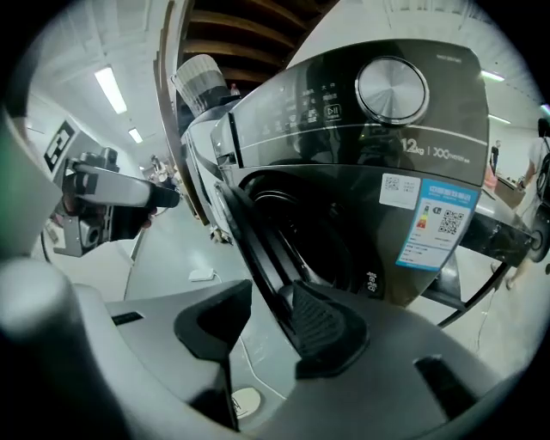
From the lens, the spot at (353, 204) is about 0.149 m away.
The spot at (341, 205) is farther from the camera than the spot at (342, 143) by 0.038 m.
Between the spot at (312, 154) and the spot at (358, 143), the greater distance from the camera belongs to the spot at (312, 154).
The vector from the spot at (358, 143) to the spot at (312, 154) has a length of 0.060 m.
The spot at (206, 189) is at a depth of 0.849 m.
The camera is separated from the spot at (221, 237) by 1.269 m.
